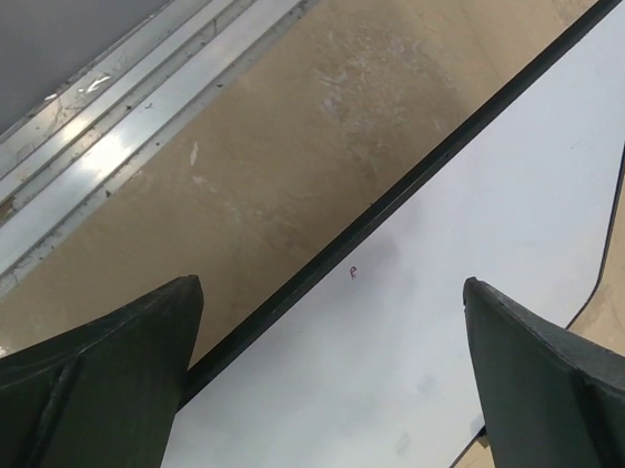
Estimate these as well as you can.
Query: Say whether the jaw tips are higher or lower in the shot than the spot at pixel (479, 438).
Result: higher
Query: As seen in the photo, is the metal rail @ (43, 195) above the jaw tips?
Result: yes
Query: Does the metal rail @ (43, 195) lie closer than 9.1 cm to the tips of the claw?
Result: no
